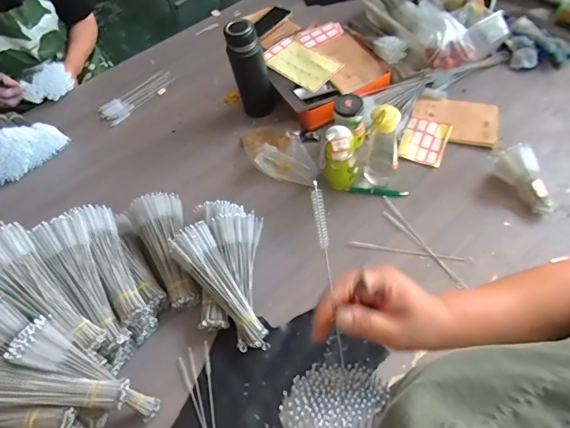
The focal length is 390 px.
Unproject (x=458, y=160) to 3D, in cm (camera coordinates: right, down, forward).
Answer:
(39.8, -12.3, 86.7)

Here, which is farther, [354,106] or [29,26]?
[29,26]

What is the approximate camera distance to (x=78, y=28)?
49.63 inches

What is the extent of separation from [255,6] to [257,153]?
61.7cm

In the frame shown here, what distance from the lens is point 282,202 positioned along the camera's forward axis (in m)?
0.895

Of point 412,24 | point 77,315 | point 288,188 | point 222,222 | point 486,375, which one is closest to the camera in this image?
point 486,375

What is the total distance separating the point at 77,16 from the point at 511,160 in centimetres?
130.3

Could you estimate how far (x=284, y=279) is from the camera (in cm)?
77.4

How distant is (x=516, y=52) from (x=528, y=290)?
0.921m

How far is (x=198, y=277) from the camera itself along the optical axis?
2.393ft

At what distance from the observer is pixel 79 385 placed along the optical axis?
610 mm

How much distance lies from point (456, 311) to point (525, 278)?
11.2cm

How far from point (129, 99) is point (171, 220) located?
0.465 meters

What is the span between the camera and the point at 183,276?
76.4 centimetres

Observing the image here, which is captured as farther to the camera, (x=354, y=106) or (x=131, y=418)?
(x=354, y=106)

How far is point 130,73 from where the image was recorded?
1.174m

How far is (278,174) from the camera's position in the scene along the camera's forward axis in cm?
89.2

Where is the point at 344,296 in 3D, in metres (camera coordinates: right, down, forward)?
(0.050, 0.068, 0.330)

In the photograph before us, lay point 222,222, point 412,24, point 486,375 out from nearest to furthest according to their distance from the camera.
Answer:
point 486,375 < point 222,222 < point 412,24

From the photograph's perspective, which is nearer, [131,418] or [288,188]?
[131,418]

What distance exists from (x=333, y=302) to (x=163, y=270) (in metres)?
0.524

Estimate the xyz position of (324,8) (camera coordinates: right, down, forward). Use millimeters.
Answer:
(121, -630, 1159)

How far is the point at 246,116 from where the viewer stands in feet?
3.323
